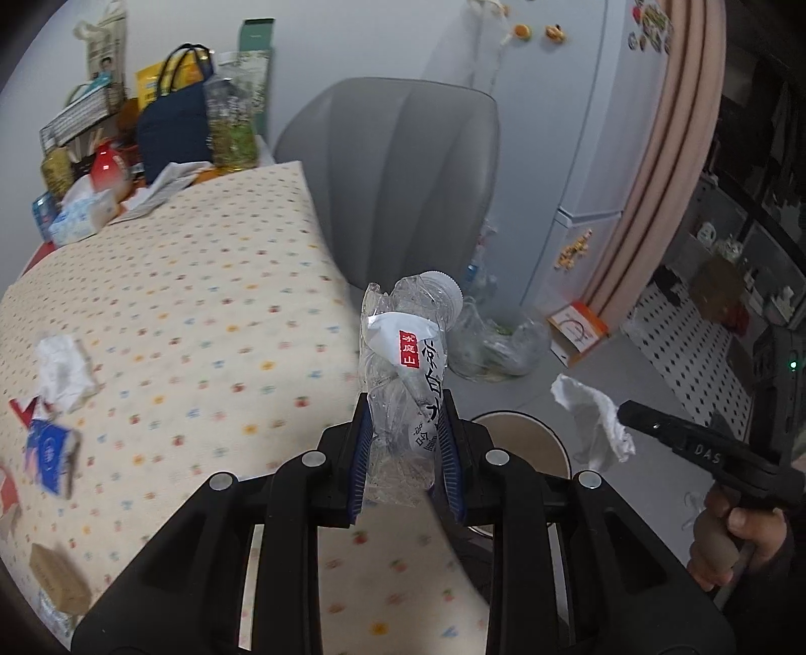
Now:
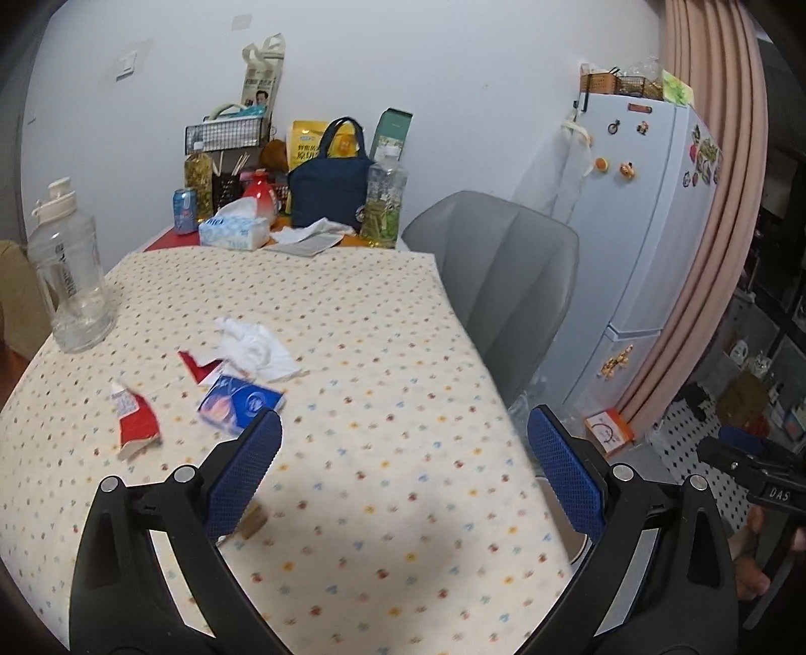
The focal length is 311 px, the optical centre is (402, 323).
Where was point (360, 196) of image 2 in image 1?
[207, 122]
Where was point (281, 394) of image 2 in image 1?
[70, 430]
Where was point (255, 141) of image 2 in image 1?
[106, 111]
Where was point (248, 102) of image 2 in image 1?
[95, 75]
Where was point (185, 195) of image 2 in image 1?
[41, 201]
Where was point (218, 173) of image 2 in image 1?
[77, 160]
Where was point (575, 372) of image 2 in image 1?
[527, 267]
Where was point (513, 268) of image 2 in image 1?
[414, 153]
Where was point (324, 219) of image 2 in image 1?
[172, 164]
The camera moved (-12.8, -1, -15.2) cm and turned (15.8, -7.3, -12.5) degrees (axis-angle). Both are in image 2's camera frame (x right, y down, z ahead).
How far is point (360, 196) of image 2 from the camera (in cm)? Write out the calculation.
Same point in image 1: (207, 122)
Lens distortion: too large to triangulate
Depth by eye ≈ 68.3 cm
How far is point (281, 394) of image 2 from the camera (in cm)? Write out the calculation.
Same point in image 1: (70, 430)
Lens distortion: too large to triangulate
Depth by eye ≈ 27.2 cm
